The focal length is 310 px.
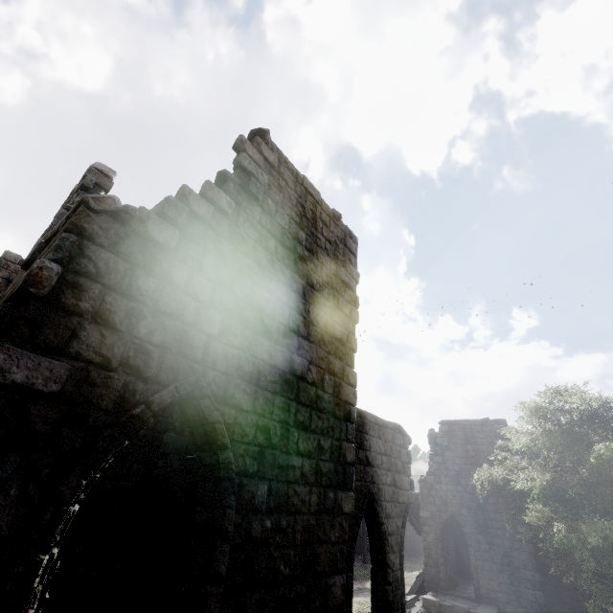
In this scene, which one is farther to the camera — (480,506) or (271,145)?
(480,506)

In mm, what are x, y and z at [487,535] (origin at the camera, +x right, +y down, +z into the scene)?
(10769, 13682, 18281)

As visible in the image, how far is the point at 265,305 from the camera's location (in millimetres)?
5434

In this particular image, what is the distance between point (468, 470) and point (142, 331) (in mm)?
23391

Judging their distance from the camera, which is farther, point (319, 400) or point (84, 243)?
point (319, 400)

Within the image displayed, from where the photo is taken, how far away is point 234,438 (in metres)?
4.27

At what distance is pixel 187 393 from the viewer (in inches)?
154

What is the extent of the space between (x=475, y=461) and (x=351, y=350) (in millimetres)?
18734

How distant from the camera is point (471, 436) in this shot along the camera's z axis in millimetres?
21047

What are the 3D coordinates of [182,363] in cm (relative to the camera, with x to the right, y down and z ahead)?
(-159, 73, 394)

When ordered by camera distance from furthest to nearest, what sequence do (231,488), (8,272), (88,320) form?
1. (8,272)
2. (231,488)
3. (88,320)

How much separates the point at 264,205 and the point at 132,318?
11.6 feet

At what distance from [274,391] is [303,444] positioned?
3.70 ft

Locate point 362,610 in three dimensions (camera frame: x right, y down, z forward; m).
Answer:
(2.94, 15.94, 16.06)

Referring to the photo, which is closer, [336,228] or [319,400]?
[319,400]

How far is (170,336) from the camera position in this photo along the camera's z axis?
12.8 ft

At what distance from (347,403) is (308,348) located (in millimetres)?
1659

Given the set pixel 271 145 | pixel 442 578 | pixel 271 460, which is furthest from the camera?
pixel 442 578

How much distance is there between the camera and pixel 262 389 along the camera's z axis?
4.91m

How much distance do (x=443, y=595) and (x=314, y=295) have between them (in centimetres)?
2169

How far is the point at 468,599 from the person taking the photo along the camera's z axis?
684 inches

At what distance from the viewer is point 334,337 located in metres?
6.97

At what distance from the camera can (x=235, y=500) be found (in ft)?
13.0
